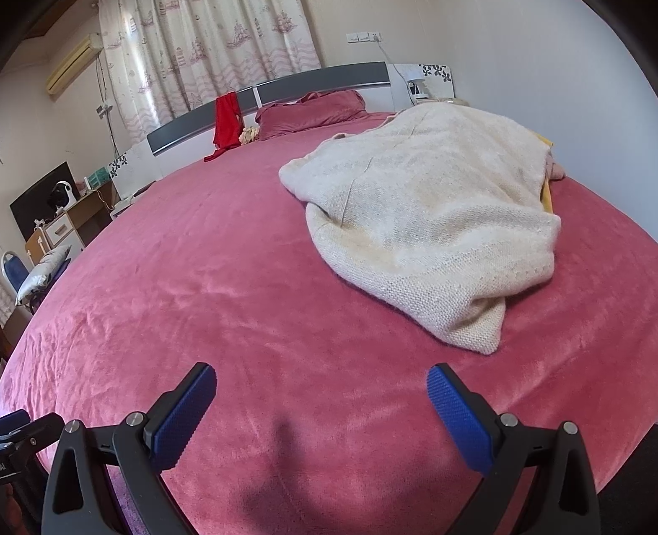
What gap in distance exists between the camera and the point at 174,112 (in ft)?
4.597

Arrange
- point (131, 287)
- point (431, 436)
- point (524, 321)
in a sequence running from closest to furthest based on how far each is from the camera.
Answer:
point (431, 436) < point (524, 321) < point (131, 287)

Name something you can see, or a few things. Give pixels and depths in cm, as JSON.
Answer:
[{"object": "cream sweater", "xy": [431, 230], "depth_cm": 19.9}, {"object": "bedspread", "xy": [226, 264], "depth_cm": 28.7}]

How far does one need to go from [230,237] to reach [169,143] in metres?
1.803

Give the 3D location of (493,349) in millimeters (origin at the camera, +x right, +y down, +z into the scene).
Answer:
(108, 51, 137)

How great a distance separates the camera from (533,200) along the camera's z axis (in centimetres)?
23.9

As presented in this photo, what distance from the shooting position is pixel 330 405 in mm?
136

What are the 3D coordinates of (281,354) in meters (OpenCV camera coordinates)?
(-0.034, 0.061, 0.173)

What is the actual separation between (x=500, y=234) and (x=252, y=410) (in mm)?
217

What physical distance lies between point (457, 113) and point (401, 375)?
385 millimetres

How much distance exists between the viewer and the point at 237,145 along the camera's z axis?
1.471 metres

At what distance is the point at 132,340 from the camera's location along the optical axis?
0.211m

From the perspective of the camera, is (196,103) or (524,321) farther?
(196,103)

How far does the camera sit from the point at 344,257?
212mm

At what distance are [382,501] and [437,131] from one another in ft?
1.315

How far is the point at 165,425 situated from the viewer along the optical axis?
0.059 m

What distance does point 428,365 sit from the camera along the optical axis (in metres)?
0.144
